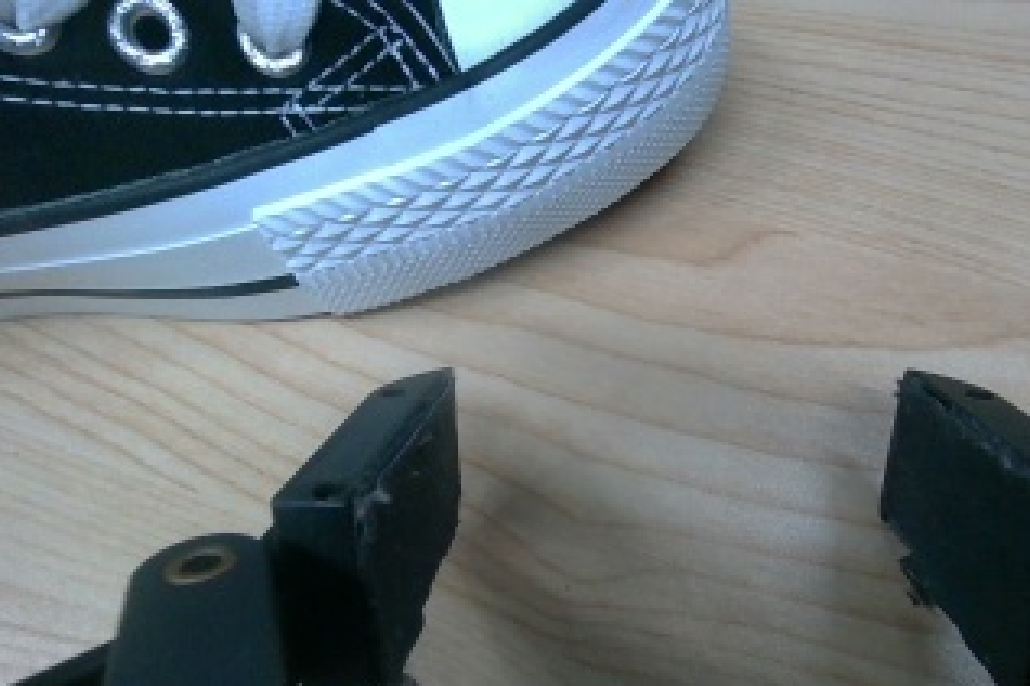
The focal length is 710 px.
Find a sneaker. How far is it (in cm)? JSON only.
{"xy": [199, 157], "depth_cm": 10.7}
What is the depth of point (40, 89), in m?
0.10
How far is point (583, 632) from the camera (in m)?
0.10
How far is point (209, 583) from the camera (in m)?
0.06
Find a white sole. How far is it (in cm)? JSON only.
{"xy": [359, 225], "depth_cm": 11.0}
